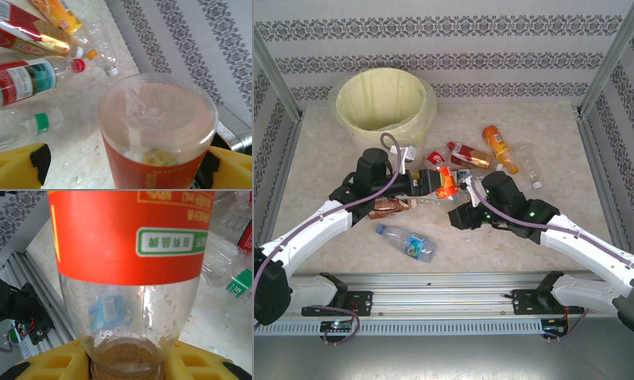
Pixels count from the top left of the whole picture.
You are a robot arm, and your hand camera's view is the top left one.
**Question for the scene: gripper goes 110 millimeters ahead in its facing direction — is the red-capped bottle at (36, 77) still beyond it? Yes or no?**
Yes

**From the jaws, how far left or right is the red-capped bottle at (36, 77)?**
Left 14.2 centimeters

